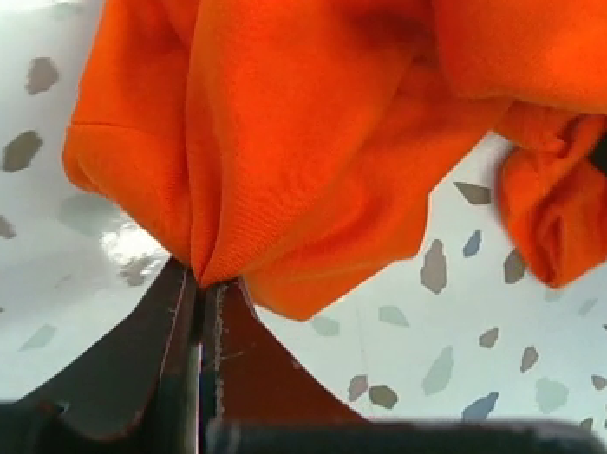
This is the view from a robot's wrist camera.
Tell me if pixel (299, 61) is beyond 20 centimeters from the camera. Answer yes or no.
no
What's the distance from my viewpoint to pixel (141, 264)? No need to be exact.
Approximately 21 centimeters.
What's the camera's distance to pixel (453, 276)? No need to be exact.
It's roughly 27 centimeters from the lens.
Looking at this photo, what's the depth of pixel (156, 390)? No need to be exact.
Pixel (156, 390) sits about 8 centimeters away.
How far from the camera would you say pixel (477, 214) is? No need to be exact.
Roughly 27 centimeters from the viewpoint.
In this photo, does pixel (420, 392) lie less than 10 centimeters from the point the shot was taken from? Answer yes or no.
no
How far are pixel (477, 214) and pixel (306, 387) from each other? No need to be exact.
Looks like 20 centimeters.
